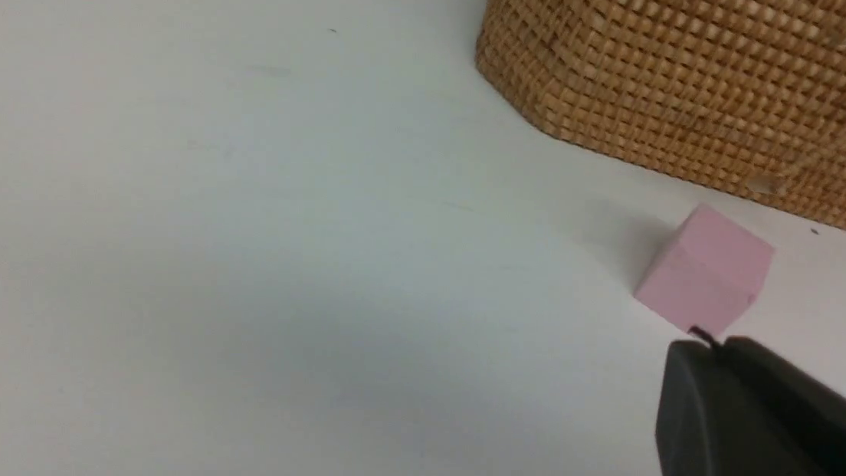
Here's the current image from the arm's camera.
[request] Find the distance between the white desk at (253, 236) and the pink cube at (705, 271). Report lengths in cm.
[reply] Close to 16 cm.
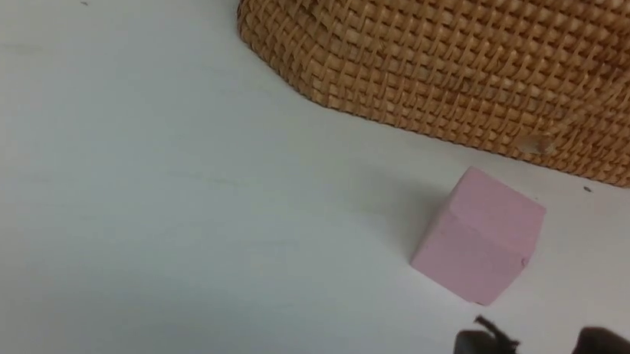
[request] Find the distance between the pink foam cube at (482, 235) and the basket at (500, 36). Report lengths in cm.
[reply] Close to 10 cm.
